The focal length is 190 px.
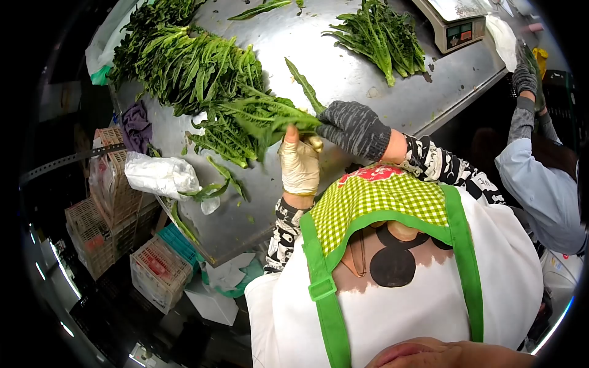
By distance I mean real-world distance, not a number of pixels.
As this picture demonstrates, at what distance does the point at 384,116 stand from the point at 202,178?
54.4 cm

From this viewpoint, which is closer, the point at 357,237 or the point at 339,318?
the point at 339,318

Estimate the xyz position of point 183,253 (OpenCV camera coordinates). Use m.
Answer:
(-0.940, 0.518, 1.169)

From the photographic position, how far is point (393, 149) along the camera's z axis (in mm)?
268

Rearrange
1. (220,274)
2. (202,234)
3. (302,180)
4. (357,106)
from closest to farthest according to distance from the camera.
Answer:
(357,106), (302,180), (202,234), (220,274)

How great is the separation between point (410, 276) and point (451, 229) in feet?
0.219

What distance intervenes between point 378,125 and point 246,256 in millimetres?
1062

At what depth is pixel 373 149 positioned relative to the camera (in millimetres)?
273

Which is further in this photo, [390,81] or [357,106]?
[390,81]

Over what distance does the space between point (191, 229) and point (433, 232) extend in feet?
2.246

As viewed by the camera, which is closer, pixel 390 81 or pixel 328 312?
pixel 328 312

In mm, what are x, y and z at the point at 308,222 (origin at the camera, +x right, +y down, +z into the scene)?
(5, 56, 287)

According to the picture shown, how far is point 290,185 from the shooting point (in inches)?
12.49

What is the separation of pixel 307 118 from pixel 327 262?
0.221m

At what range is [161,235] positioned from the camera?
1074mm

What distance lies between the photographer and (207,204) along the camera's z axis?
48.4 cm

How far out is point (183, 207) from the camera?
0.553 metres

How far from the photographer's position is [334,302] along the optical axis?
0.164 meters

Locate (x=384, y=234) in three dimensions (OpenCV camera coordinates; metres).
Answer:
(0.095, 0.057, 0.205)

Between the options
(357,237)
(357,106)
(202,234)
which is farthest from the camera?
(202,234)

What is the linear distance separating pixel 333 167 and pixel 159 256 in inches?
53.97

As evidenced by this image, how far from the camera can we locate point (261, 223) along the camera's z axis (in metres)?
0.541

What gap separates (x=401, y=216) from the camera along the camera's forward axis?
168 millimetres
